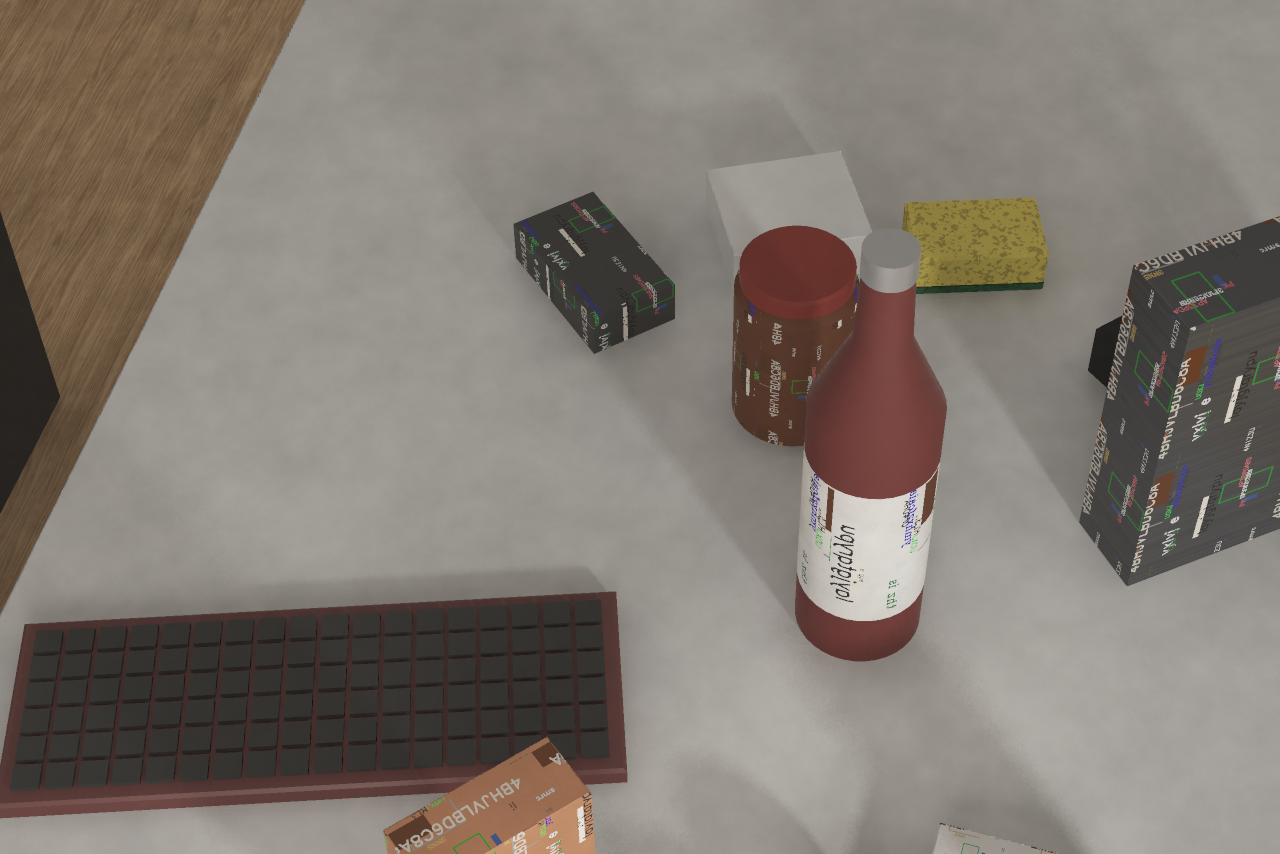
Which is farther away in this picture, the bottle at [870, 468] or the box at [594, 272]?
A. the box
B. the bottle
A. the box
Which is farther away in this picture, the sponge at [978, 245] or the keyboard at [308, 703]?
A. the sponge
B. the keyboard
A. the sponge
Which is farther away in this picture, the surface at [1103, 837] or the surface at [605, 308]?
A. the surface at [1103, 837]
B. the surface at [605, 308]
B. the surface at [605, 308]
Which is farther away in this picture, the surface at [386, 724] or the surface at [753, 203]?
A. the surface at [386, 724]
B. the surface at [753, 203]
B. the surface at [753, 203]
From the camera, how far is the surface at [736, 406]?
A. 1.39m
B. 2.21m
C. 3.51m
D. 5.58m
A. 1.39m
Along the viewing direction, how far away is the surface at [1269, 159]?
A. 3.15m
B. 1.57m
B. 1.57m
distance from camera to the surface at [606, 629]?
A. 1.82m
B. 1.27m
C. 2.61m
B. 1.27m
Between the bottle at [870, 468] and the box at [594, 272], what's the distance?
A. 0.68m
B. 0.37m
B. 0.37m
